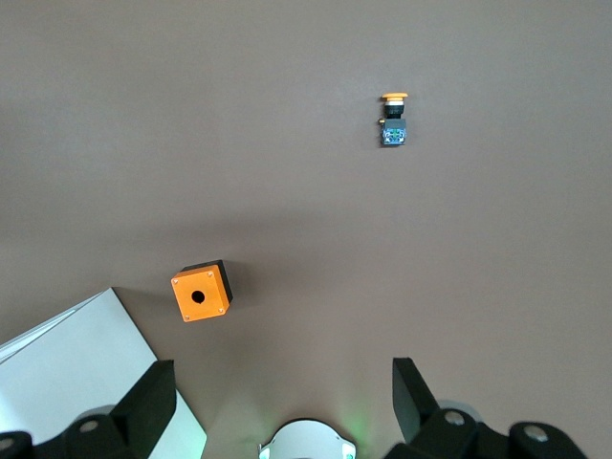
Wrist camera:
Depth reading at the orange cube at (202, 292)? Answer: Around 23.7 inches.
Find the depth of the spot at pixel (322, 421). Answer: Around 28.3 inches.
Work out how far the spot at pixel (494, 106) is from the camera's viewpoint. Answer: Around 23.0 inches.
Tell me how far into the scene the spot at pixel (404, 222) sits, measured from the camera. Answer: Around 24.8 inches.
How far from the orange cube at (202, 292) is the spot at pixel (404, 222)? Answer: Around 14.1 inches.
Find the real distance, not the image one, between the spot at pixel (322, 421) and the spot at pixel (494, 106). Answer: Around 25.3 inches.
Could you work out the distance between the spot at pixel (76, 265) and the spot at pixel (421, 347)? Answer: Around 25.4 inches.
